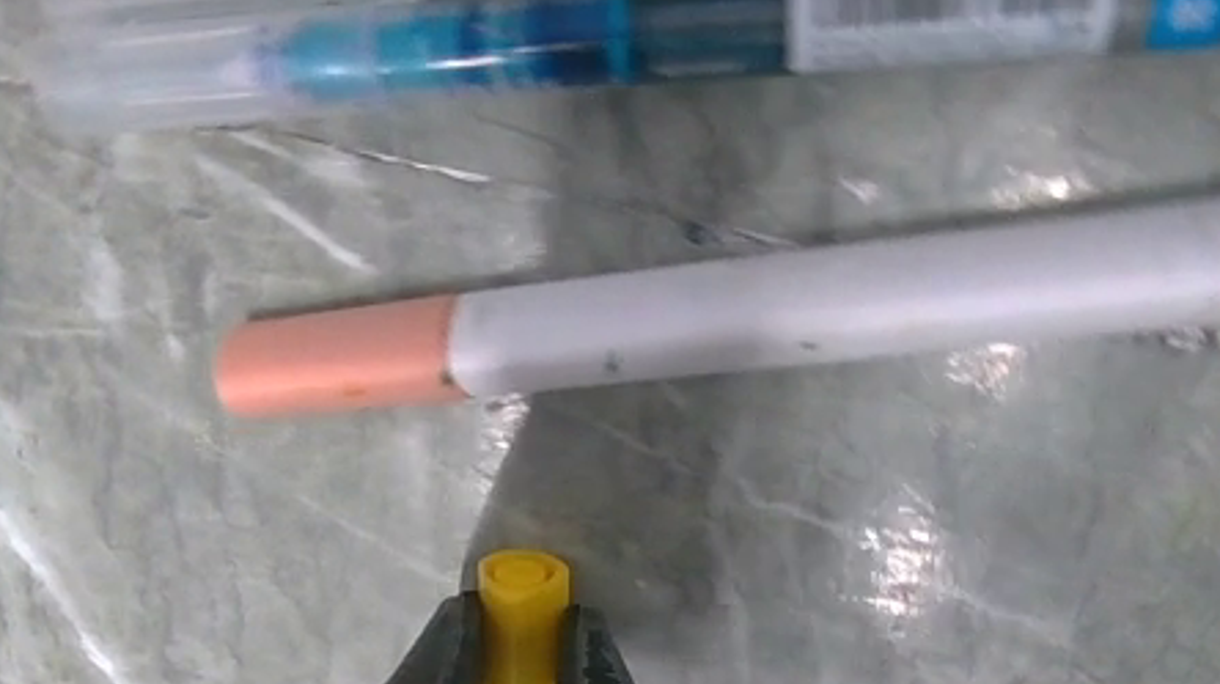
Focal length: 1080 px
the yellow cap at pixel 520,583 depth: 14.0 cm
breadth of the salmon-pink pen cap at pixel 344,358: 1.2 cm
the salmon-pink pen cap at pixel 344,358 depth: 12.8 cm
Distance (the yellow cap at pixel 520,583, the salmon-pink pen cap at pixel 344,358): 3.6 cm
